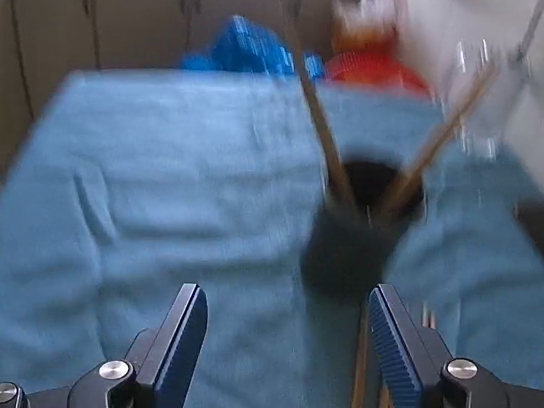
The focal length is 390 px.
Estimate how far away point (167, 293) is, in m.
0.299
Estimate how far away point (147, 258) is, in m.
0.322
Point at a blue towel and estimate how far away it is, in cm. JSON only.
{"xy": [144, 185], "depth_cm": 38.8}
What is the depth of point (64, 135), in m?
0.426
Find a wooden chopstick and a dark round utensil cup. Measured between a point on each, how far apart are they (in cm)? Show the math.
Wooden chopstick: pixel (361, 344), depth ≈ 29.2 cm
Dark round utensil cup: pixel (347, 251), depth ≈ 28.0 cm
Difference across the image ≈ 7.9 cm
Depth difference = 29.2 - 28.0 = 1.2 cm
Total distance = sqrt(difference across the image^2 + depth difference^2) = sqrt(7.9^2 + 1.2^2) = 8.0 cm
